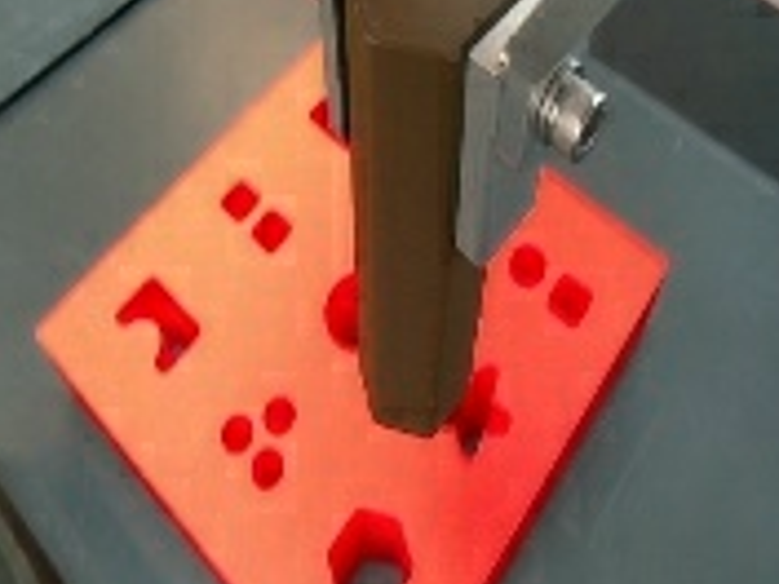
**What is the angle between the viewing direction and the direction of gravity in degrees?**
approximately 34 deg

